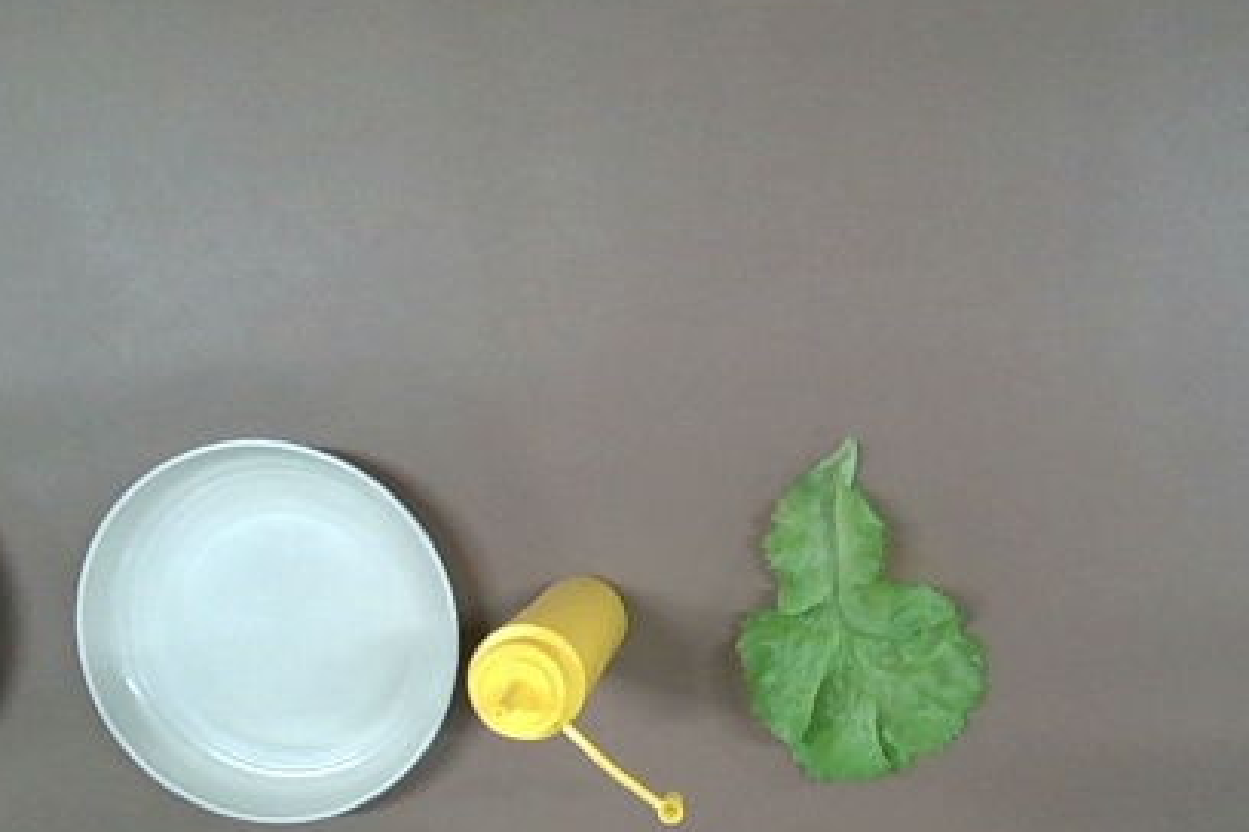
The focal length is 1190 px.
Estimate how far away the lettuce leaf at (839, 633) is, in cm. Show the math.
Physical size: about 14.1 cm
Edge pixels: (769, 521), (917, 756)
Apparent size = sqrt((917 - 769)^2 + (756 - 521)^2) = 278 px
Depth = focal length * physical size / apparent size = 1190 * 14.1 / 278 = 60.4 cm
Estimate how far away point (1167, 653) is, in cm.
60.2
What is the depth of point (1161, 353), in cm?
58.3
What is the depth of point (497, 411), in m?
0.604
